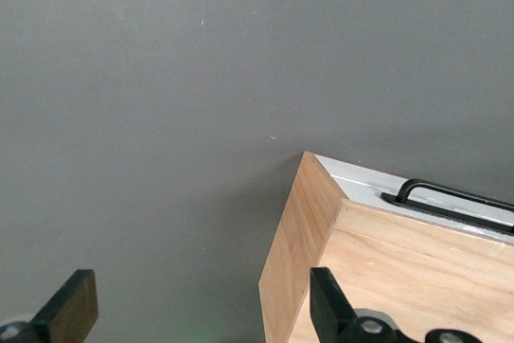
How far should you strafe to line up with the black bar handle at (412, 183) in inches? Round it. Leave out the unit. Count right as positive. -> +9
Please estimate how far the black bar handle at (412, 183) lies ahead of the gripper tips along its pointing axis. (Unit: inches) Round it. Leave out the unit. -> 11
